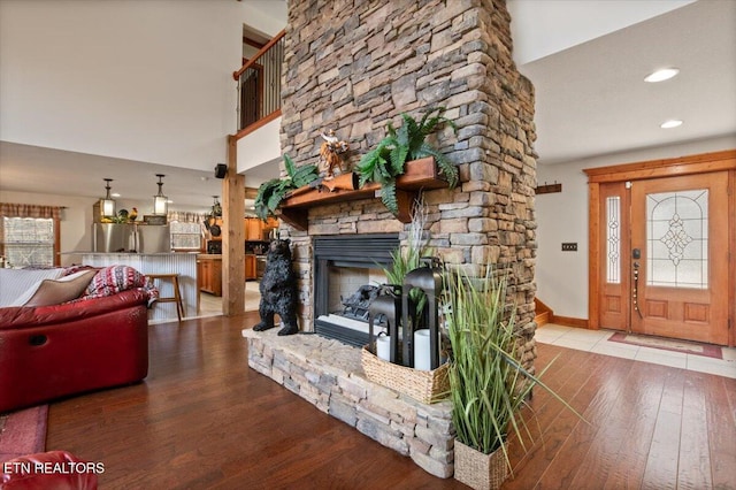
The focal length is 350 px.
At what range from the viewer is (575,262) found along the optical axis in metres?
4.57

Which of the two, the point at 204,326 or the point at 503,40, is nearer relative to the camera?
the point at 503,40

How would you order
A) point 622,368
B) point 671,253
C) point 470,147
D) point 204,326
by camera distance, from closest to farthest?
point 470,147, point 622,368, point 671,253, point 204,326

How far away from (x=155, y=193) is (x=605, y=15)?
25.5 feet

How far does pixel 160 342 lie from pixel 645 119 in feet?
17.8

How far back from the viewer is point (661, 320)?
4.03 metres

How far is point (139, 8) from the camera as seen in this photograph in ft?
14.3

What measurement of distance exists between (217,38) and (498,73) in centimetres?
478

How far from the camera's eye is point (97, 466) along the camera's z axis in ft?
5.36

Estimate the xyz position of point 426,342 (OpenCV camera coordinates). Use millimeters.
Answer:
(312, 522, 1853)

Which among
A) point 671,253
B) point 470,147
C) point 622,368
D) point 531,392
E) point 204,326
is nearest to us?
point 470,147

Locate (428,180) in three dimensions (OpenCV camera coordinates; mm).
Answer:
(333, -358, 1902)

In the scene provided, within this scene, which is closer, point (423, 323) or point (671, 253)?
point (423, 323)

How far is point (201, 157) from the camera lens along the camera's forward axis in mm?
4977

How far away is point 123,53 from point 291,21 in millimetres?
2359

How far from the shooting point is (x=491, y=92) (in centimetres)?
204

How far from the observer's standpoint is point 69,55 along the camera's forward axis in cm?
393

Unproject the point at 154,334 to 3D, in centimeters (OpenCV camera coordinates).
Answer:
(-266, 111, 430)

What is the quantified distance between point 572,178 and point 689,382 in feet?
8.87

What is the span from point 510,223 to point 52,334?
3.17m

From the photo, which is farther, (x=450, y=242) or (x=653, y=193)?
(x=653, y=193)

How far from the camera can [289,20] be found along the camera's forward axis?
3.58 metres

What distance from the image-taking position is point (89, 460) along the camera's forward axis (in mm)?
1755
